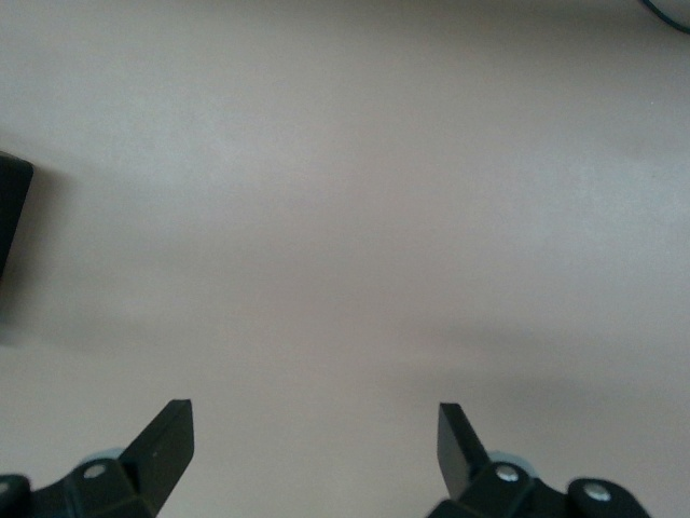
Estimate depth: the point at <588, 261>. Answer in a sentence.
The point at <588, 261> appears at a camera distance of 21.5 inches.
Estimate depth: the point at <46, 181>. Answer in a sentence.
The point at <46, 181> appears at a camera distance of 21.8 inches.
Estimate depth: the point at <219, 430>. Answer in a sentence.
The point at <219, 430> appears at a camera distance of 22.7 inches.
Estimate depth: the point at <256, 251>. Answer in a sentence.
The point at <256, 251> appears at a camera distance of 21.9 inches.
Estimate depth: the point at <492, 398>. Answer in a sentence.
The point at <492, 398> appears at a camera distance of 22.2 inches.
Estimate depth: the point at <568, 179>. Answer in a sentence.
The point at <568, 179> appears at a camera distance of 21.2 inches.
